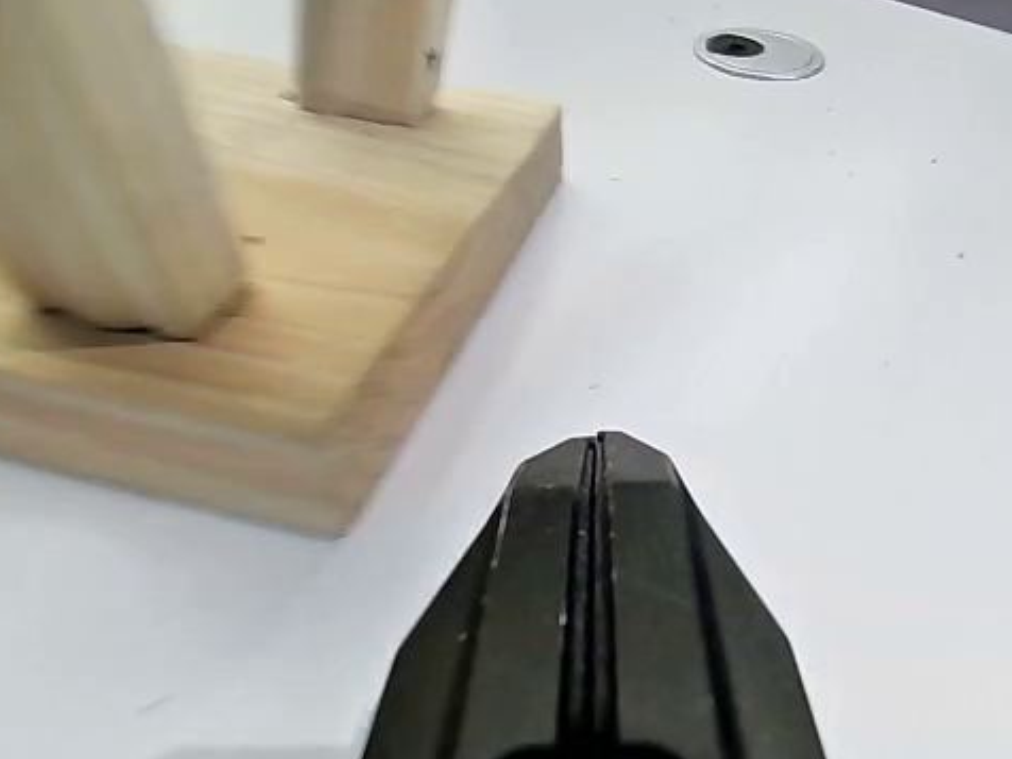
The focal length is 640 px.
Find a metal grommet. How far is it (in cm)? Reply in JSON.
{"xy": [736, 52], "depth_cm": 31.2}
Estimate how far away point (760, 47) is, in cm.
31.5
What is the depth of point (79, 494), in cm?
13.2
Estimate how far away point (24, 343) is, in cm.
12.1
